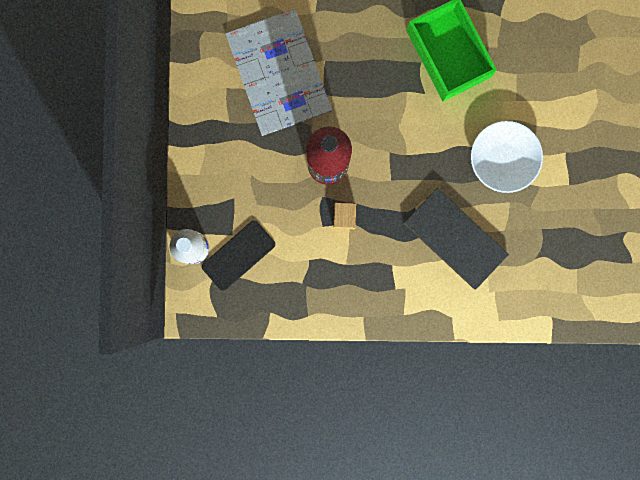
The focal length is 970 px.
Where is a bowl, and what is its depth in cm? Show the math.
Location: (506, 156)
Edges: (482, 131), (531, 181)
Apparent size = √((531 − 482)² + (181 − 131)²) = 70 px
True size ≈ 14.8 cm
Depth = focal length × true size ÷ apparent size = 970 × 14.8 ÷ 70 = 205.1 cm
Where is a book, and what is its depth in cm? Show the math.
Location: (278, 72)
Edges: (260, 21), (296, 122)
Apparent size = √((296 − 260)² + (122 − 21)²) = 107 px
True size ≈ 23.2 cm
Depth = focal length × true size ÷ apparent size = 970 × 23.2 ÷ 107 = 210.3 cm
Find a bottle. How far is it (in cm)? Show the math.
Location: (189, 246)
Edges: (170, 246), (208, 246)
Apparent size = 208 − 170 = 38 px
True size ≈ 7.9 cm
Depth = focal length × true size ÷ apparent size = 970 × 7.9 ÷ 38 = 201.7 cm
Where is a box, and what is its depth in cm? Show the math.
Location: (456, 239)
Edges: (420, 205), (491, 271)
Apparent size = √((491 − 420)² + (271 − 205)²) = 97 px
True size ≈ 20.5 cm
Depth = focal length × true size ÷ apparent size = 970 × 20.5 ÷ 97 = 205.0 cm
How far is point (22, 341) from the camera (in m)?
2.676
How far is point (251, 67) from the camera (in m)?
2.081
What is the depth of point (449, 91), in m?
2.019
